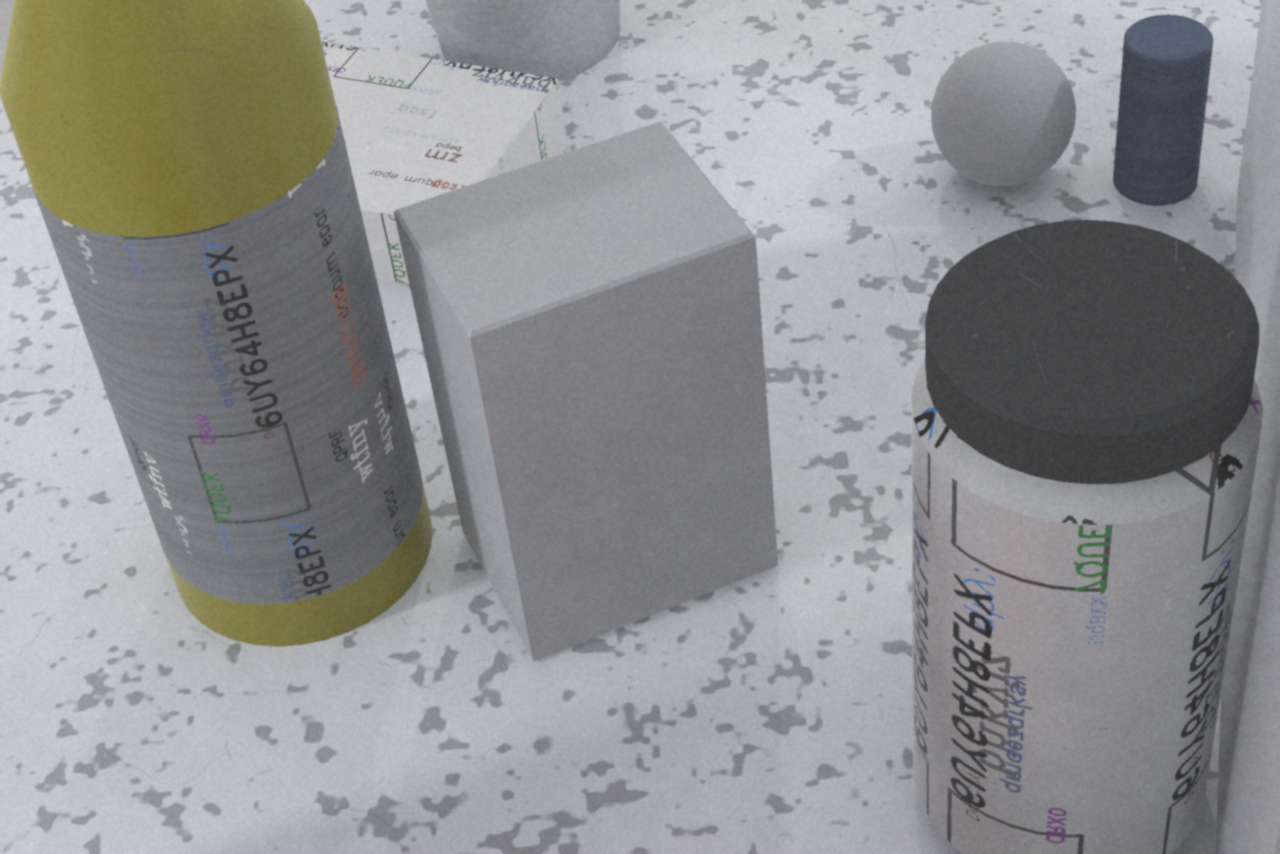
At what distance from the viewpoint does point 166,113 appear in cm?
39.0

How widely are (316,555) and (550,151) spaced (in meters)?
0.183

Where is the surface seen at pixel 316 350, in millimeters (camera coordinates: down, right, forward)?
(-16, -68, 437)

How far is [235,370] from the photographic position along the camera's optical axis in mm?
430

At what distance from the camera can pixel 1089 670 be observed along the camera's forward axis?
369 millimetres

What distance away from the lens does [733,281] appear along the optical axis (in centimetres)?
43.0

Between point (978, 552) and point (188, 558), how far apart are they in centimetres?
19.9

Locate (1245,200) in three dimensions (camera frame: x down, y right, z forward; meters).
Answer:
(-0.058, 0.154, 0.532)

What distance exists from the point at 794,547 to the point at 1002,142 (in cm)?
13.9

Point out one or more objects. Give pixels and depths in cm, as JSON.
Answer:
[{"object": "cylinder", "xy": [1162, 109], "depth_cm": 55.5}, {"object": "box", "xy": [597, 383], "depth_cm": 43.2}]

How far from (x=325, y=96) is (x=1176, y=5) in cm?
33.1

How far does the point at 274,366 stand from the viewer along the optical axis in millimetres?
433

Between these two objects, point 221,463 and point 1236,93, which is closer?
point 221,463

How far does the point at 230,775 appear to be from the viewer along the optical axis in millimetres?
462

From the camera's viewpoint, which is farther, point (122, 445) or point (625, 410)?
point (122, 445)

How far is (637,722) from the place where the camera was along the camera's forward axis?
1.518 feet

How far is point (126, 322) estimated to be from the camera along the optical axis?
424mm

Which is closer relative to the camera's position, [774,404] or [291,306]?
[291,306]
